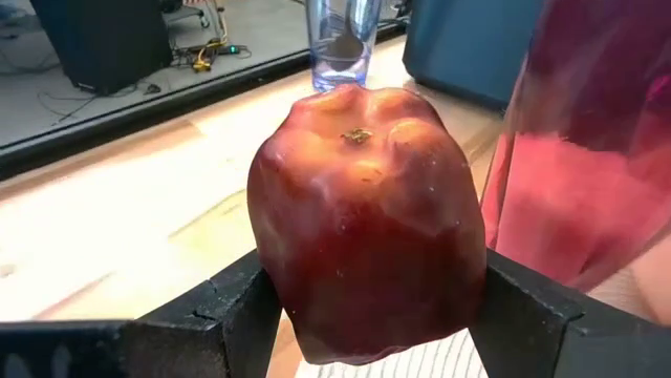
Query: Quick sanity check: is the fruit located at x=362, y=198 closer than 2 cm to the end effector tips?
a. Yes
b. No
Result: b
